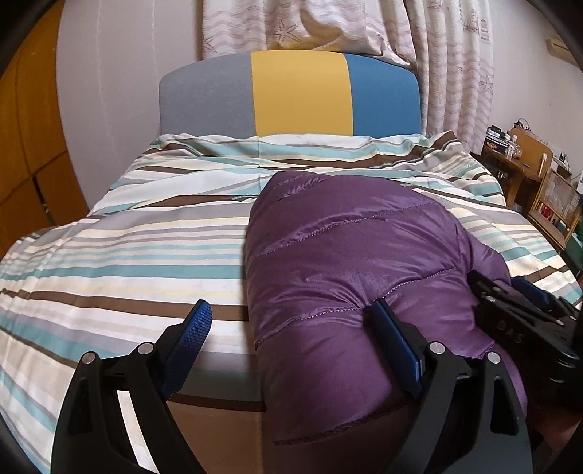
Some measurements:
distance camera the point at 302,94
It's roughly 71.3 centimetres from the lens.
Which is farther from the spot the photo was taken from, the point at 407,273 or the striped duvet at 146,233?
That would be the striped duvet at 146,233.
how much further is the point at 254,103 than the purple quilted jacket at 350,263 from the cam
It's 56.9 centimetres deeper.
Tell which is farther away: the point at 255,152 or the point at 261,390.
The point at 255,152 is further.
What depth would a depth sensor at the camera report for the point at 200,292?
Depth: 21.6 centimetres.
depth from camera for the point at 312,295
Roughly 12.6 centimetres from the viewpoint.
